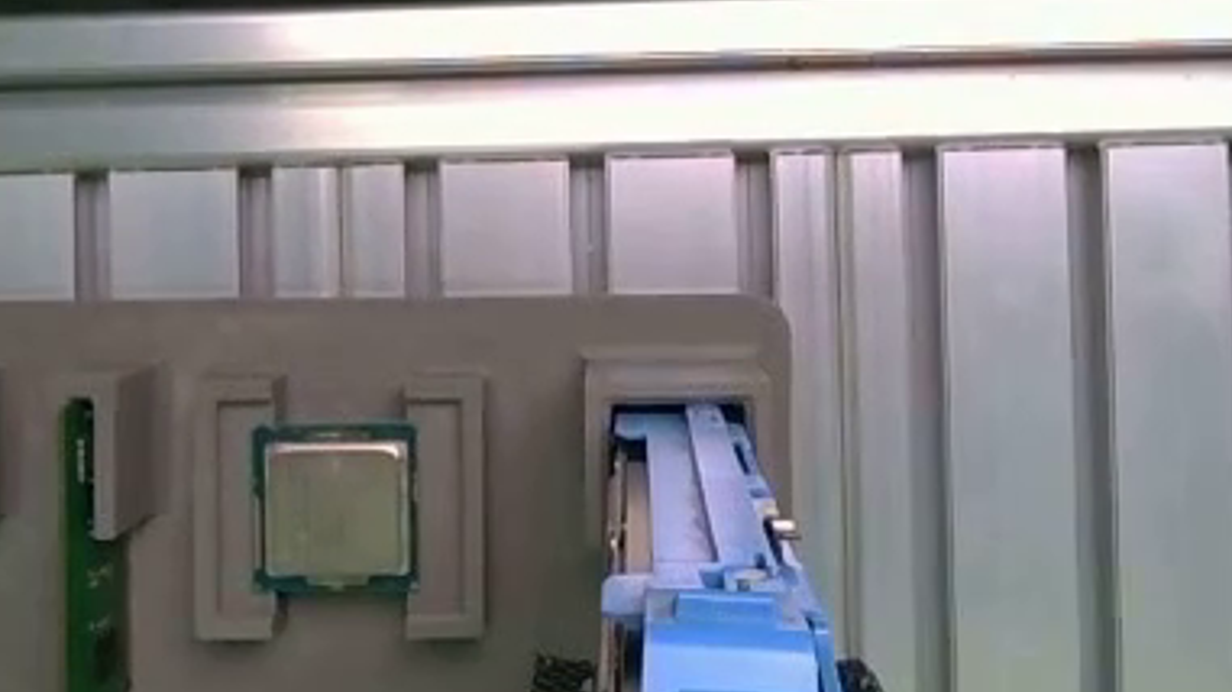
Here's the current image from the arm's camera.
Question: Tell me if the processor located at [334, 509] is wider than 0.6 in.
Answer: yes

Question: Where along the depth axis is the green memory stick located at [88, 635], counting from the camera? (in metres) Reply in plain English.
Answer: Measured from the camera, the green memory stick located at [88, 635] is 0.275 m away.

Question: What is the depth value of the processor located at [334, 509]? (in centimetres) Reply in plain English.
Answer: The processor located at [334, 509] has a depth from the camera of 28.2 cm.

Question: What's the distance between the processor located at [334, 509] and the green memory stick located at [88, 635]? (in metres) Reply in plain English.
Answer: The green memory stick located at [88, 635] lies at a distance from the processor located at [334, 509] of about 0.058 m.

